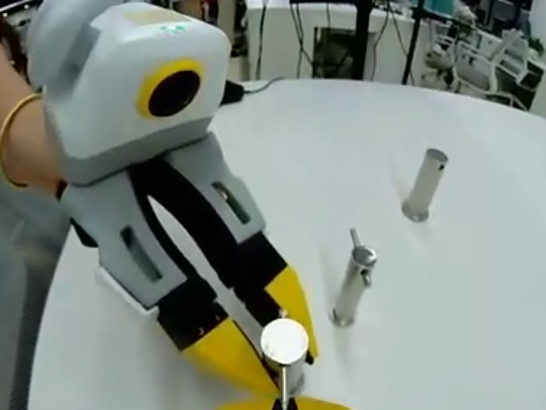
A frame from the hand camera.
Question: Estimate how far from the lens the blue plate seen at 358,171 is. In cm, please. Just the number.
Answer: can't see any blue plate

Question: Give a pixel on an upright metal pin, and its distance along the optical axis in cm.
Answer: 283,344, 10.9cm

